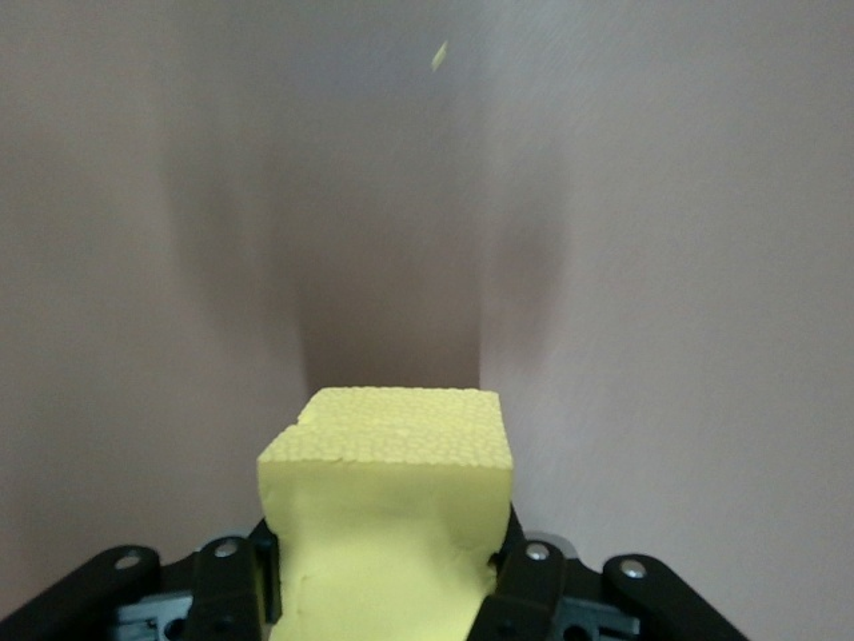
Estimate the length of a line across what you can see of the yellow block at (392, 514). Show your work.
Physical size ≈ 5.6 cm
Opposite edges: (264, 514), (507, 514)
Apparent size = 507 - 264 = 243 px
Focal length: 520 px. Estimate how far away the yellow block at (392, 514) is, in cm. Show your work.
Distance from the camera = focal length · physical size / apparent size = 520 · 5.6 / 243 = 12.0 cm
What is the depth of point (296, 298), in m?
0.20
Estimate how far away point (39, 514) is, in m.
0.23
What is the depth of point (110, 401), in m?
0.21
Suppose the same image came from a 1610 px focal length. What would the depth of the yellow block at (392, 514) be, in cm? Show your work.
Distance from the camera = focal length · physical size / apparent size = 1610 · 5.6 / 243 = 37.1 cm
